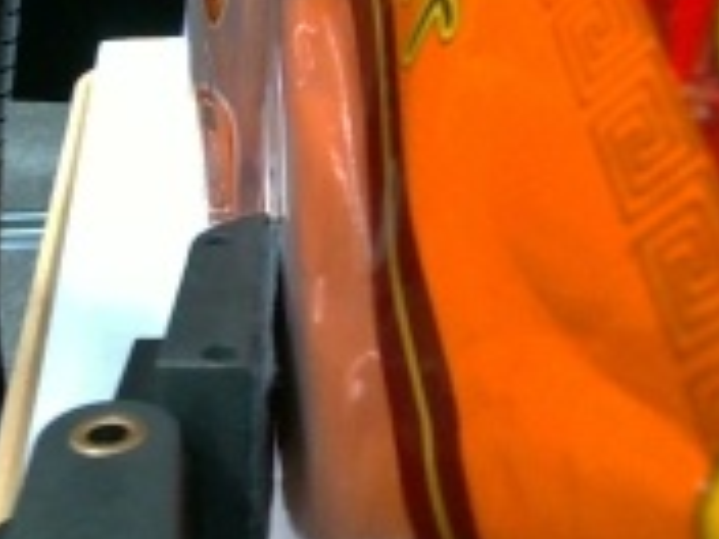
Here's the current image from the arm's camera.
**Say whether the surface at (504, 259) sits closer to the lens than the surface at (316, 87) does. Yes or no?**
Yes

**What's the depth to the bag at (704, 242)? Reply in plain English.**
It's 2.1 inches away.

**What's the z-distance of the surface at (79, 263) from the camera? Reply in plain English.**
I'd say 13.6 inches.

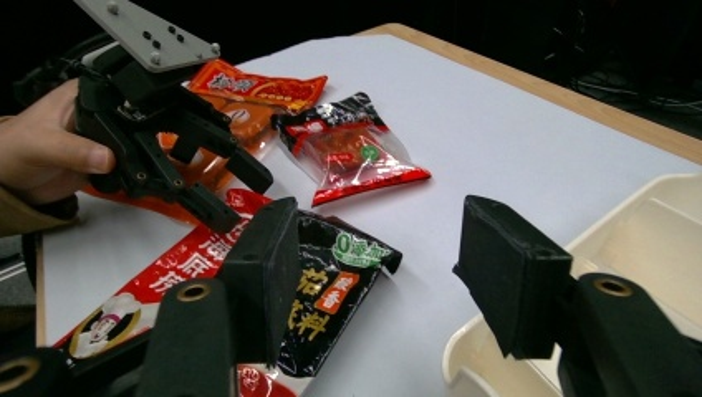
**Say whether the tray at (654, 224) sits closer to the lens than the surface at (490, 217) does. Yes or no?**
No

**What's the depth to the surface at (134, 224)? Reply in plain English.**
It's 12.5 inches away.

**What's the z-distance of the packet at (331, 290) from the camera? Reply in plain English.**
I'd say 9.1 inches.

